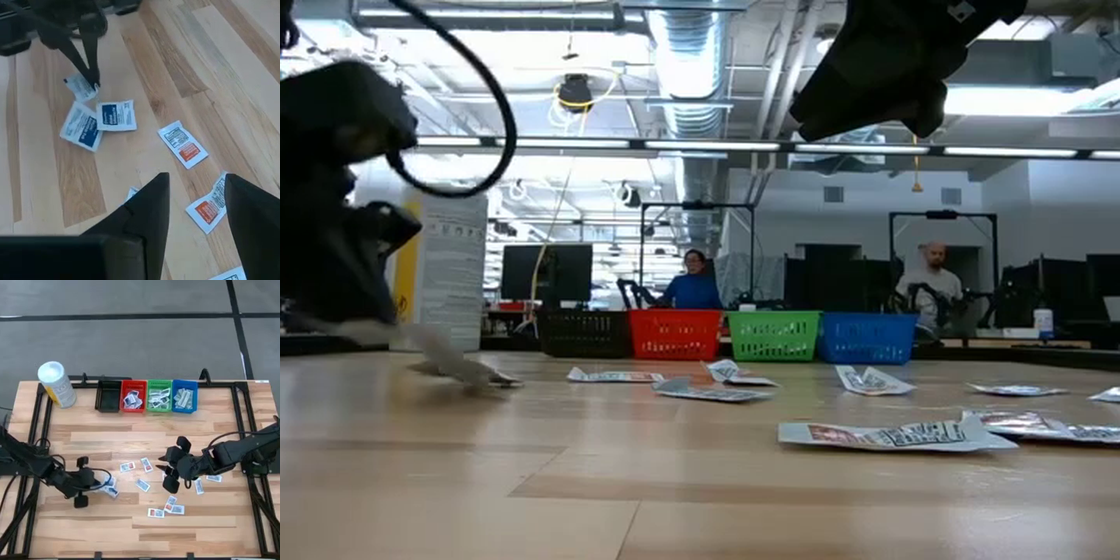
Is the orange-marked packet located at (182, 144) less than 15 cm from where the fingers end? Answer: nope
